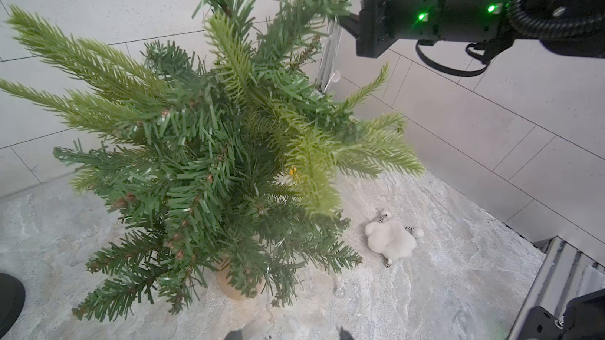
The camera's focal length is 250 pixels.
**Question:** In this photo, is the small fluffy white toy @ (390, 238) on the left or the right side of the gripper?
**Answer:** Right

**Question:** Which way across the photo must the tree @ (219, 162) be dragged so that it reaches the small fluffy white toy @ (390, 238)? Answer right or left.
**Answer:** Right

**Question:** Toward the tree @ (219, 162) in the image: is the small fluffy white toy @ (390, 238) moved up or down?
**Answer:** Up

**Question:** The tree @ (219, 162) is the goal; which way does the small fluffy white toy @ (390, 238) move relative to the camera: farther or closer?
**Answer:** Closer

